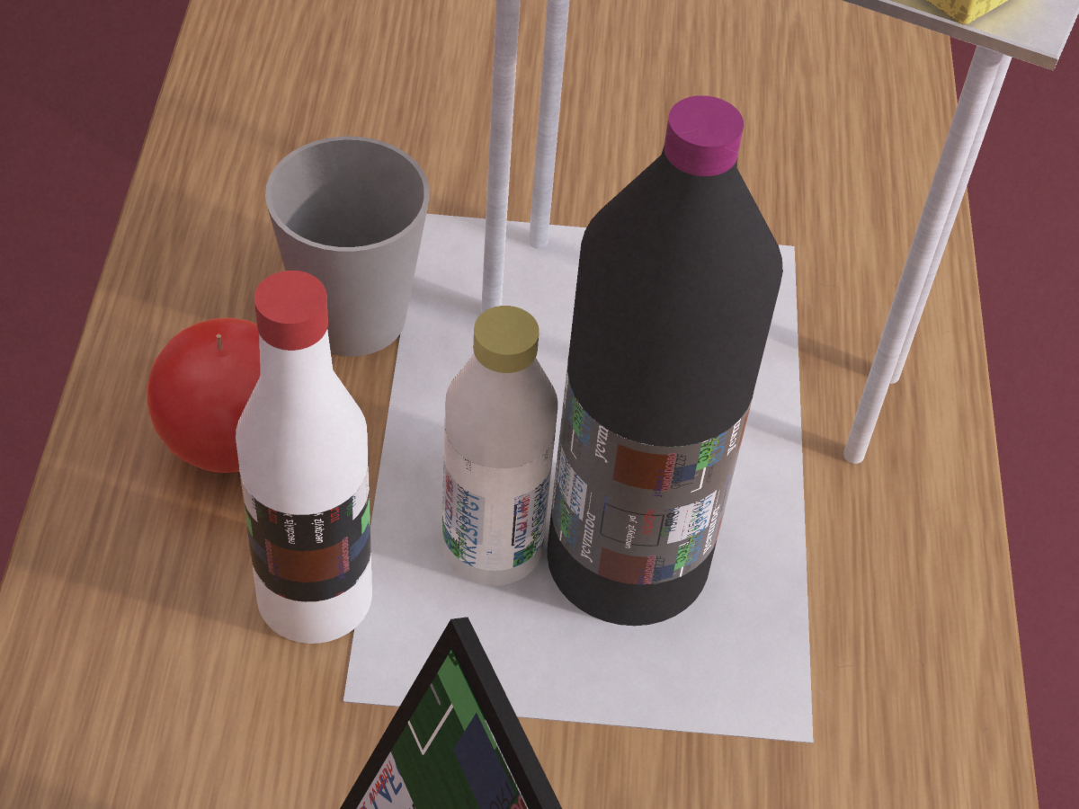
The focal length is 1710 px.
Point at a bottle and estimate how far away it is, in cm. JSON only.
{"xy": [498, 452], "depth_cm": 81.3}
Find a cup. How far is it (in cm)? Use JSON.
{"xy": [352, 213], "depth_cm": 99.8}
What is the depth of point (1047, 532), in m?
1.773
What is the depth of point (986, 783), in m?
0.851
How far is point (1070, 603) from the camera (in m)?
1.720
